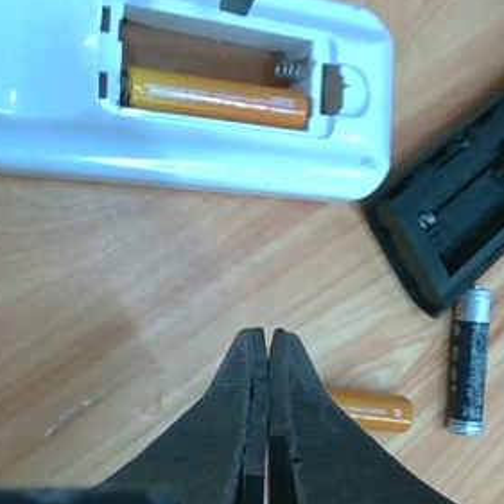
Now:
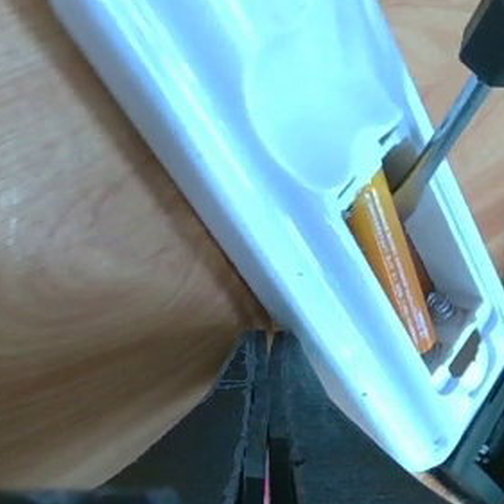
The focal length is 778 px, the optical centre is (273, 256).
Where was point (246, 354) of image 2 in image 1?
on the gripper
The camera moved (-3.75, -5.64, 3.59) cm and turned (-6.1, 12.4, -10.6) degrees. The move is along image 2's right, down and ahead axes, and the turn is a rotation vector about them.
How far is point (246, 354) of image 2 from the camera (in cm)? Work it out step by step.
Match in image 1: it moves with the camera, so can't triangulate
Depth ≈ 12.9 cm
